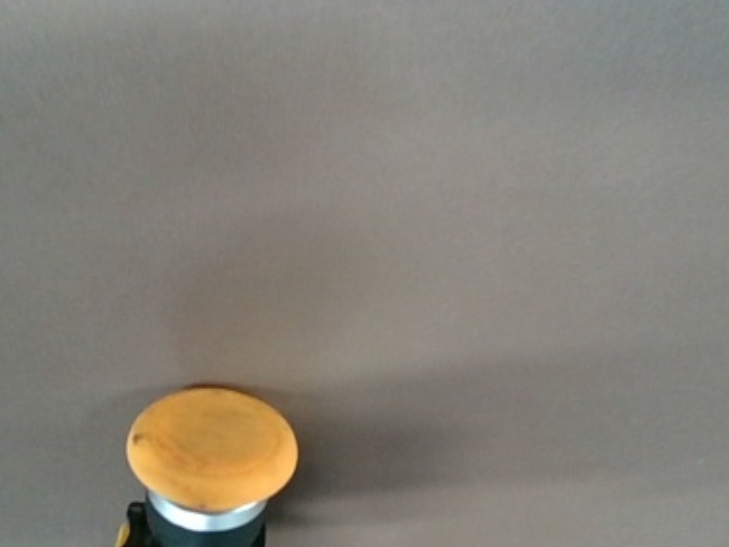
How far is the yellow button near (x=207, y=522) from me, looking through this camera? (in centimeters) About 16.4 centimeters
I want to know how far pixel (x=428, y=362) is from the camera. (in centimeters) About 18.5 centimeters
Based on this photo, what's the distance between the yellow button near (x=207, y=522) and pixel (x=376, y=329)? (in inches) About 2.3 inches
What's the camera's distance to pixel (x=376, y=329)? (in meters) About 0.181 meters
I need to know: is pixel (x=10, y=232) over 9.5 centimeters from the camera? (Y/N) Y
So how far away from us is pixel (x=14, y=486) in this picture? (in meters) About 0.193 meters
